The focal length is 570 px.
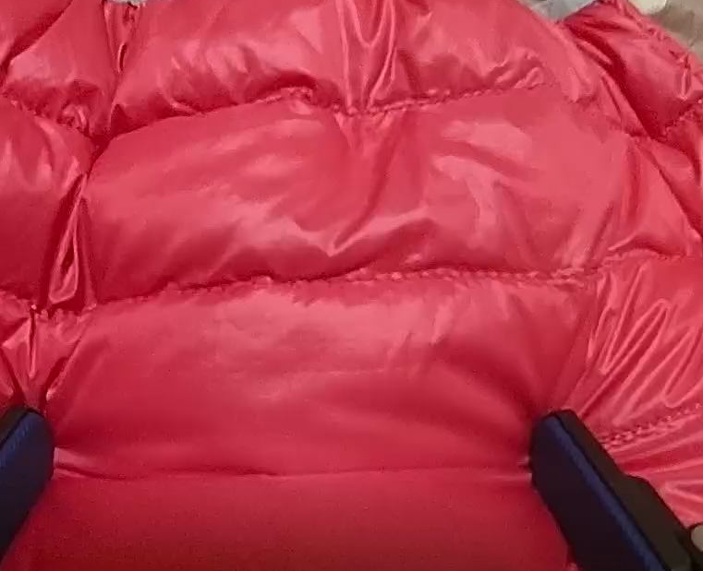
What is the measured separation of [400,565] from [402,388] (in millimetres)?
34

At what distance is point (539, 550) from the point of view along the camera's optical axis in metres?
0.096

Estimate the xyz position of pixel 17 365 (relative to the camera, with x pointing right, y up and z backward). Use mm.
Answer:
(-72, -18, -107)

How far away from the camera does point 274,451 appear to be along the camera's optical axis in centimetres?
10.7

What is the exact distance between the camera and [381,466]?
110 millimetres

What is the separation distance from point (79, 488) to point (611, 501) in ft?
0.329

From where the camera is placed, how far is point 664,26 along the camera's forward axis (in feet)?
1.577

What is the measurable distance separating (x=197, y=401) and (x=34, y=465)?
0.118ft

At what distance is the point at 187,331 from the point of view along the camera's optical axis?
0.108 meters

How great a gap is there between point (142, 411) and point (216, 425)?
0.015 m

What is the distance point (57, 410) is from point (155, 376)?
0.080ft

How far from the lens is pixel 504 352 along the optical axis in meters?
0.113

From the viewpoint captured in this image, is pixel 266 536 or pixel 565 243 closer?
pixel 266 536

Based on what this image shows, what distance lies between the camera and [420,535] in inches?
3.86

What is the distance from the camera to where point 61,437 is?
0.106 metres

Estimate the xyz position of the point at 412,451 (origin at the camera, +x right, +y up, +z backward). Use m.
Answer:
(0.013, -0.033, -0.111)

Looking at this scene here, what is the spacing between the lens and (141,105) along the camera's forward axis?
128 mm

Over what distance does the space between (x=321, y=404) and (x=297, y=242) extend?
0.106 ft

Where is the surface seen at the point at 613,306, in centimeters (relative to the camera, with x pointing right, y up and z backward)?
(6.0, -0.5, -12.0)
